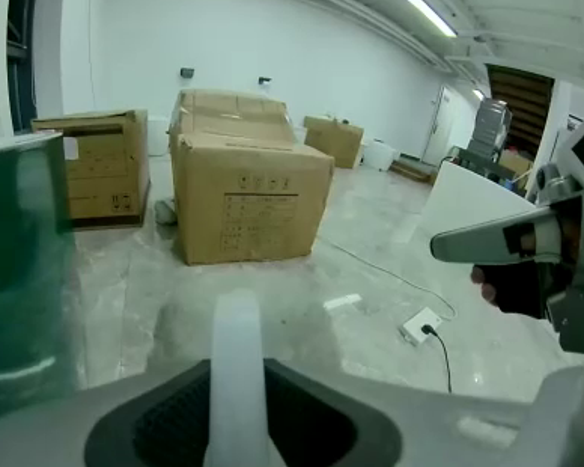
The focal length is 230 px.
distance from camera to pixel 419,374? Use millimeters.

635 mm.

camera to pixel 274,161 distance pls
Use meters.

Looks like 0.747 m.

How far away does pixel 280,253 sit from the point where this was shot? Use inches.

Maybe 38.3 in.

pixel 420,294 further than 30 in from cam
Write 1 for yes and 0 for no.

1

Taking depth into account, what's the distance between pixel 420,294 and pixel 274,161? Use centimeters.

It comes to 87.6 cm.

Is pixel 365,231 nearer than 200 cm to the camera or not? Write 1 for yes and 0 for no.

1

